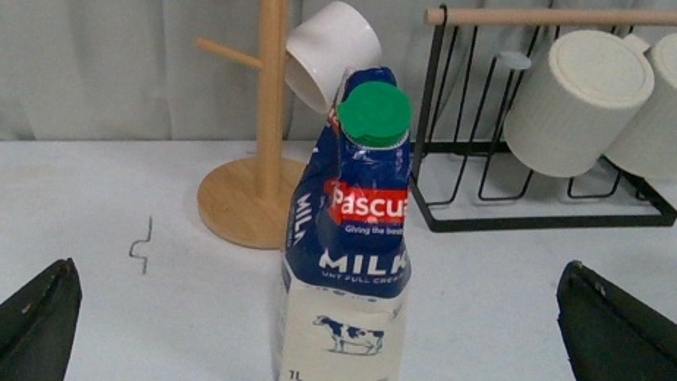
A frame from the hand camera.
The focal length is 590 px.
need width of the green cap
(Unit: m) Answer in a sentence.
For the green cap, the width is 0.032 meters.

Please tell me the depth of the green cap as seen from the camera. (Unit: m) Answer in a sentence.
The depth at the green cap is 0.261 meters.

